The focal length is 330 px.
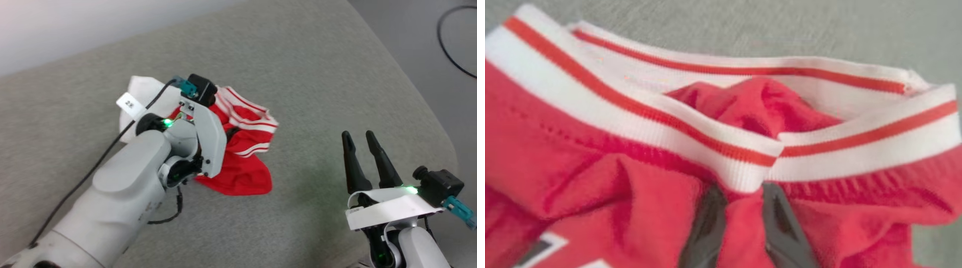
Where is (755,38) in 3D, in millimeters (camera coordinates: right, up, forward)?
(21, 62, 217)

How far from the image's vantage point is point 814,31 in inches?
9.72

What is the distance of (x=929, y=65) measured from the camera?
11.45 inches

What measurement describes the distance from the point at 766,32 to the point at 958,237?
0.207 meters

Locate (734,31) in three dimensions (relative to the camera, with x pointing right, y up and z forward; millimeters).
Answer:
(7, 65, 211)

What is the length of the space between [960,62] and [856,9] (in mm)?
133

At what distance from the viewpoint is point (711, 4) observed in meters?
0.214

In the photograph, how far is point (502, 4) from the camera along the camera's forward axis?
6.36 inches

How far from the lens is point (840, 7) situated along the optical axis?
278mm

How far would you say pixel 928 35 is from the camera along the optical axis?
31.6 centimetres

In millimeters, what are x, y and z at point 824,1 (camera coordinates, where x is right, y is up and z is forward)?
(84, 111, 272)

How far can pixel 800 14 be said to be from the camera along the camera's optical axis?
25.0 cm

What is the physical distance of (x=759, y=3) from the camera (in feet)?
0.772

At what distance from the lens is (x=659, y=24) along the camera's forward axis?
0.190 m
